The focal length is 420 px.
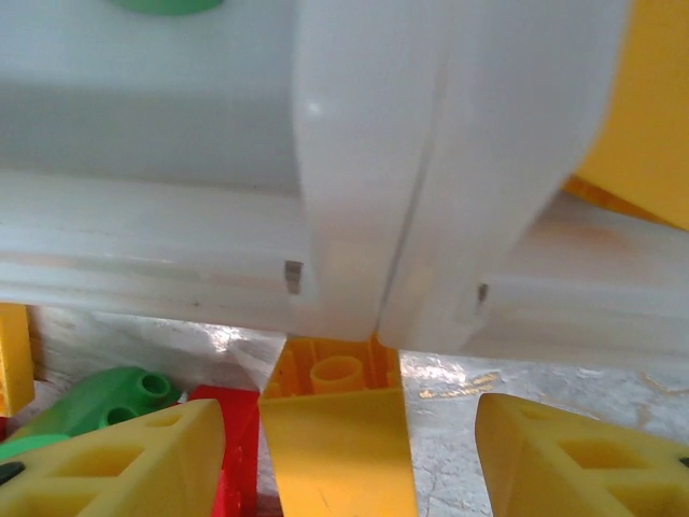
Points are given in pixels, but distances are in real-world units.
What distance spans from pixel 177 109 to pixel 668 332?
11.3cm

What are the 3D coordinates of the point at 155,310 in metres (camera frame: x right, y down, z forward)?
(-0.039, 0.011, 0.085)

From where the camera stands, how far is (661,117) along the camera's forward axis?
6.6cm

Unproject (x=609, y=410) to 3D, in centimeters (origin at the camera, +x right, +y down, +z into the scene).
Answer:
(7.6, 4.4, 12.0)

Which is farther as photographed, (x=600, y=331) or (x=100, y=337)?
(x=100, y=337)

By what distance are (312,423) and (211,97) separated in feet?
0.27

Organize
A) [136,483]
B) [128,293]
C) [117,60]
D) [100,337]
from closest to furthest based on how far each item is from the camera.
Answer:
[136,483] < [128,293] < [117,60] < [100,337]

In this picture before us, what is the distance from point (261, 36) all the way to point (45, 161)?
0.07 metres

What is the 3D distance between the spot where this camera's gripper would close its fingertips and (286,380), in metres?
0.02

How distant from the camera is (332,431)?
3.57 inches

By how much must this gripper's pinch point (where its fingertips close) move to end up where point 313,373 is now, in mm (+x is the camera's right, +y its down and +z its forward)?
(-9, -8, 6)

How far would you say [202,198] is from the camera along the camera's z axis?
8.8cm

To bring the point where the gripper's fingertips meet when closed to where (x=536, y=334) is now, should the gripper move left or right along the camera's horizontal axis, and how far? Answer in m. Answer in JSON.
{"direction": "right", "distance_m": 0.032}

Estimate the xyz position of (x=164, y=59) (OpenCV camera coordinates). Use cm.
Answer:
(-4.4, -4.9, 10.2)

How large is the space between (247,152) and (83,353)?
0.266ft

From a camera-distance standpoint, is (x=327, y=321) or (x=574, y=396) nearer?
(x=327, y=321)

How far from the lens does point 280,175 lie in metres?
0.11

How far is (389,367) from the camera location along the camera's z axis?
9.6cm

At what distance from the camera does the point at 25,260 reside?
7.3 centimetres

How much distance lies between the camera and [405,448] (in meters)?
0.09

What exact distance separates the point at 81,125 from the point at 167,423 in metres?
0.08

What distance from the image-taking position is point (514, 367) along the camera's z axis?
4.66 inches

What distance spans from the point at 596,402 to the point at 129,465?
11.9 centimetres

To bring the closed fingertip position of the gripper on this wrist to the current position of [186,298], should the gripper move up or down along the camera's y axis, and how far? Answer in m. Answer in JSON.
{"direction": "up", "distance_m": 0.028}

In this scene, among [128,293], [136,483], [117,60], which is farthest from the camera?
[117,60]

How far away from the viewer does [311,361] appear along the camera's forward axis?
4.32 inches

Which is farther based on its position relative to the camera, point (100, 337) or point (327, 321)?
point (100, 337)
